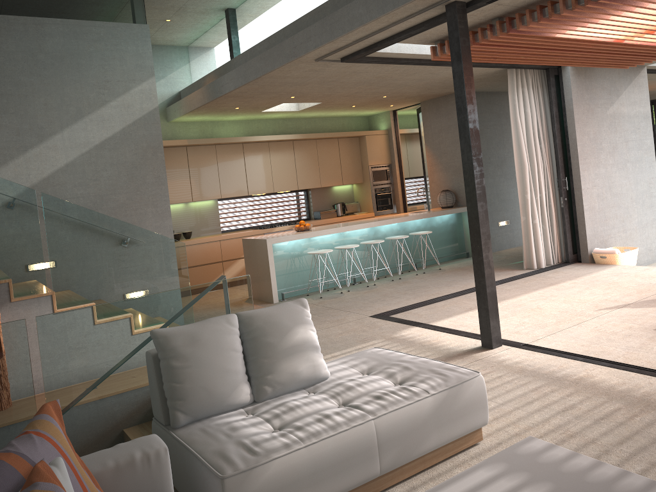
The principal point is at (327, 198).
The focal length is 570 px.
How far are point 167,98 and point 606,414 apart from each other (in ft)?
27.7

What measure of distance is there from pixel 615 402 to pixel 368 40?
387 cm

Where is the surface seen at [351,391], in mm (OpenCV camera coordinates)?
(127, 1047, 3068)

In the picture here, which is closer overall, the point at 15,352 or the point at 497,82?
the point at 15,352

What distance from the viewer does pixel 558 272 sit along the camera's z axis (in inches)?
311

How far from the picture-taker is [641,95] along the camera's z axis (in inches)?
368

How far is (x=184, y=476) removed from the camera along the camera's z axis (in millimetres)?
2659

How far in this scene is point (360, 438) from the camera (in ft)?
8.73

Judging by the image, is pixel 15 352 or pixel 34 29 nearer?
pixel 15 352

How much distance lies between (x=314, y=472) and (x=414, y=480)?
634 millimetres

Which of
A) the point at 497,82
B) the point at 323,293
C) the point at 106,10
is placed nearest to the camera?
the point at 106,10

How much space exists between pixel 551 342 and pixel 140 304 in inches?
135

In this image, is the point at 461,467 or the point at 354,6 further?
the point at 354,6

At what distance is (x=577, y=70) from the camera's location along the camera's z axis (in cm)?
838

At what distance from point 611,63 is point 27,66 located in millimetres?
7294

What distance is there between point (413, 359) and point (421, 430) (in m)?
0.67

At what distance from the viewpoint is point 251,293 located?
3.90m

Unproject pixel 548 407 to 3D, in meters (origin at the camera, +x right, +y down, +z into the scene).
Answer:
(1.37, 1.30, 3.54)

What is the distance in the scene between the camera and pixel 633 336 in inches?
188

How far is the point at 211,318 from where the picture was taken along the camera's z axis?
311 cm

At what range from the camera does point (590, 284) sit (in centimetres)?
691

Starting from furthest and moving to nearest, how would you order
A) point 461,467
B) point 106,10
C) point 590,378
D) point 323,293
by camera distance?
point 323,293, point 106,10, point 590,378, point 461,467

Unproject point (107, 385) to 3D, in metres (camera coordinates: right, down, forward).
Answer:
(-1.31, 1.11, 3.36)
